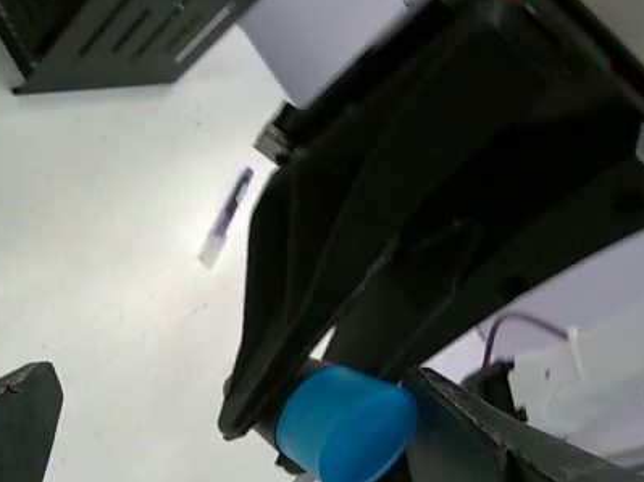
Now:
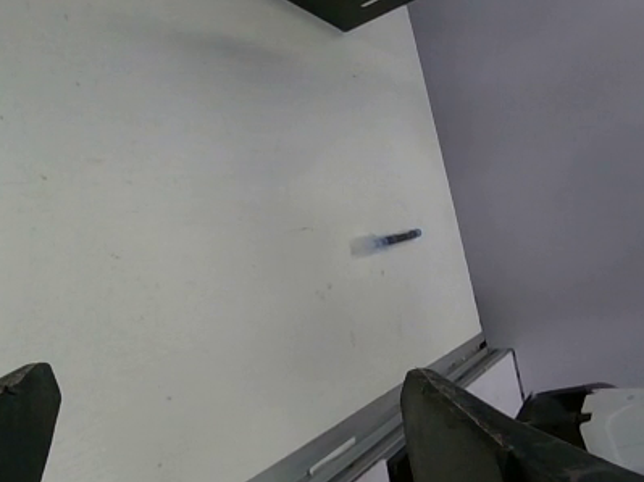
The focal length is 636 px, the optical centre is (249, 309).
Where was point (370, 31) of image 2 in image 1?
[203, 68]
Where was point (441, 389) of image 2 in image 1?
on the gripper
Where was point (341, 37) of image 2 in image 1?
[171, 90]
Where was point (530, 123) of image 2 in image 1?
hidden
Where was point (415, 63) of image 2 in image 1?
[261, 68]
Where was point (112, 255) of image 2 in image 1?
hidden
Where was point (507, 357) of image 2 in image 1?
hidden
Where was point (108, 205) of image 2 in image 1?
out of view
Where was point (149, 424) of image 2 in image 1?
out of view
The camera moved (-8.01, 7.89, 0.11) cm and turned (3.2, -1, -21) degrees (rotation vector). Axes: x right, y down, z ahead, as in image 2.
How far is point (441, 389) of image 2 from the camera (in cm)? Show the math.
Match in image 1: it moves with the camera, so can't triangulate
Estimated depth ≈ 12.4 cm
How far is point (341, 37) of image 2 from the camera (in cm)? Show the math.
Match in image 1: (171, 90)
Lens distortion: small
With the camera's turn undone = (171, 90) rotated by (-3.2, 1, 21) degrees = (259, 117)
Disparity in x = 259 − 341 = -82 px
Pixels from centre = 259 − 249 = 10 px
Depth = (focal length × move right − pixels from centre × move ahead) ÷ disparity = (636 × (-8.01) − 10 × 0.11) ÷ (-82) = (-5094.36 − 1.1) ÷ (-82) = -5095.46 ÷ (-82) = 62.1 cm
